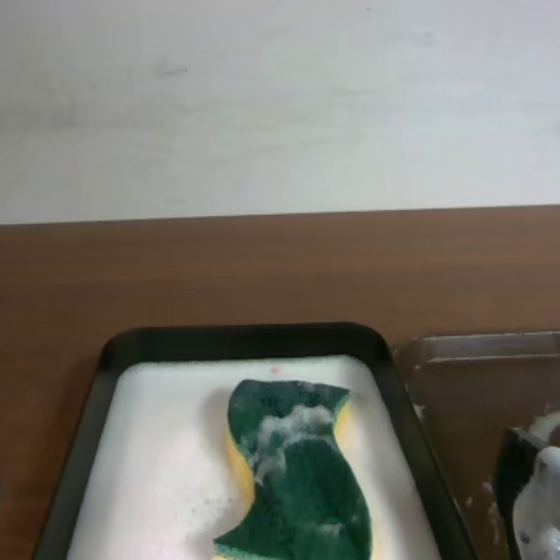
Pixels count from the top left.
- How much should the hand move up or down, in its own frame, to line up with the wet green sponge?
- Down: 0.123 m
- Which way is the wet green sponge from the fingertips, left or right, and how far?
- Right: 0.027 m
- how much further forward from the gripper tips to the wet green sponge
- 0.084 m
